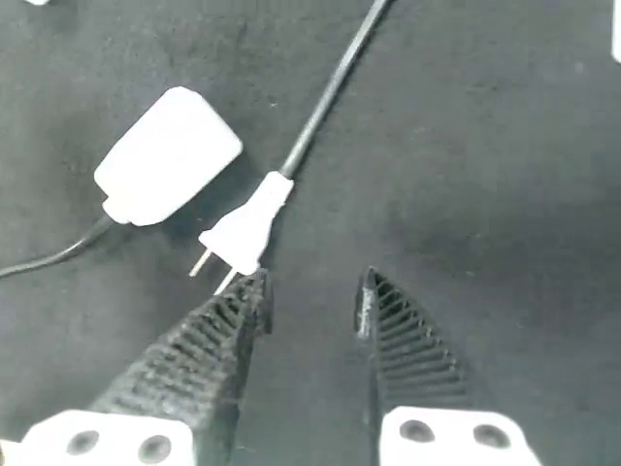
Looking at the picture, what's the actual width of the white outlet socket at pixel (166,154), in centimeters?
I'd put it at 3.3 cm.

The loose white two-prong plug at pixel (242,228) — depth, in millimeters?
Its depth is about 166 mm.

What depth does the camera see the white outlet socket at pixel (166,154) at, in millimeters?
The depth is 157 mm.

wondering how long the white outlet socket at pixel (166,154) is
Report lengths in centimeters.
Best guess, 5.6 cm.

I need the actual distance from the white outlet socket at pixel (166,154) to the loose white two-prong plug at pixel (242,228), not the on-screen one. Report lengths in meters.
0.038 m

